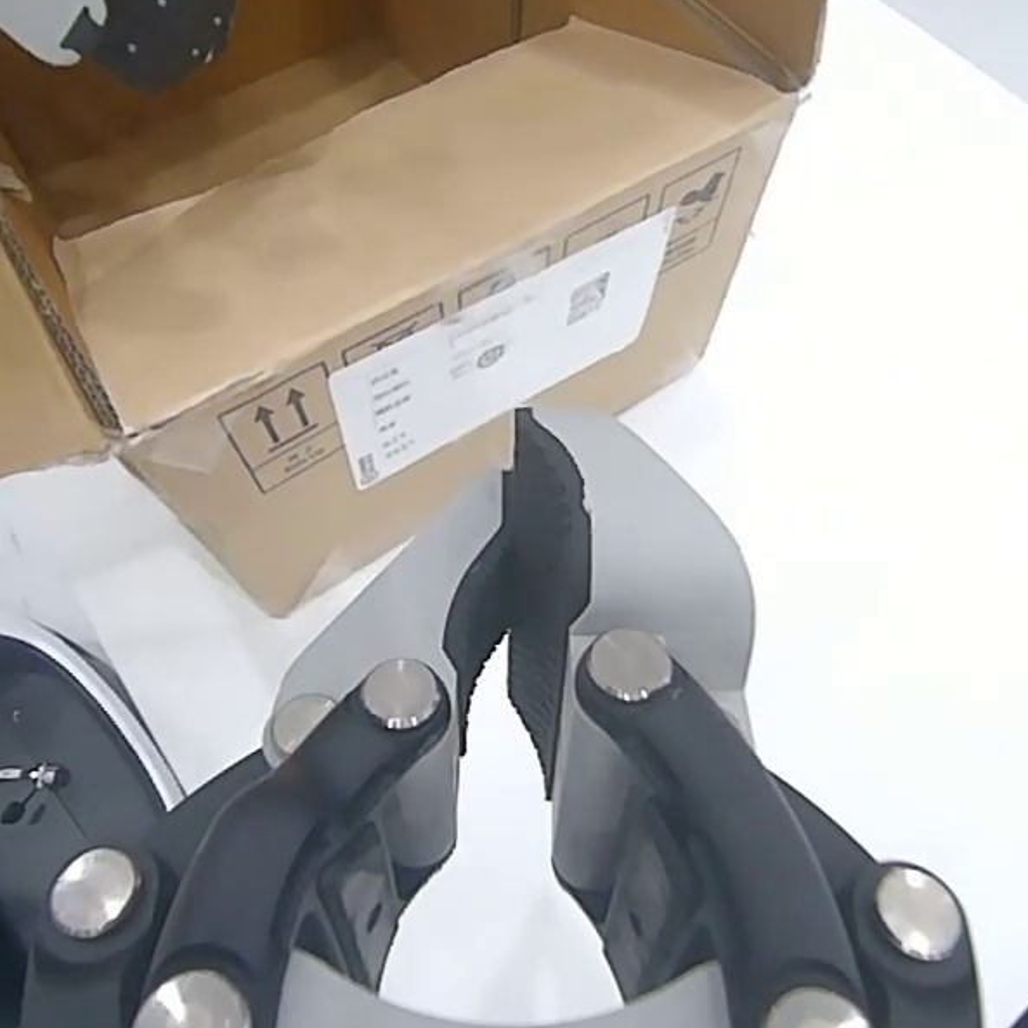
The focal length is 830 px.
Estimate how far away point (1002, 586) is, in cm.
35.9
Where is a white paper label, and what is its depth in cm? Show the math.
Location: (481, 363)
Endpoints: (342, 433), (655, 279)
Span in pixels = sqrt((655 - 342)**2 + (433 - 279)**2) = 349 px
Actual span ~ 12.5 cm
Depth = focal length * actual span / span in pixels = 830 * 12.5 / 349 = 29.7 cm
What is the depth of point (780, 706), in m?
0.339
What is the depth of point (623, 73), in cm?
27.5
